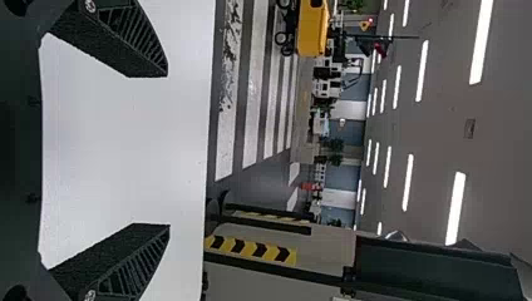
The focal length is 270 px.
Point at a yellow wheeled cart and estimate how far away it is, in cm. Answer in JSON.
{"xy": [313, 28], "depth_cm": 388.0}
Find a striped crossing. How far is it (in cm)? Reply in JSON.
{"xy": [250, 119], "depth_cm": 323.7}
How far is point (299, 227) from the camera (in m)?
2.146
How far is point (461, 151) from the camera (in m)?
3.664
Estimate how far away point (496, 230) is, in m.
2.740
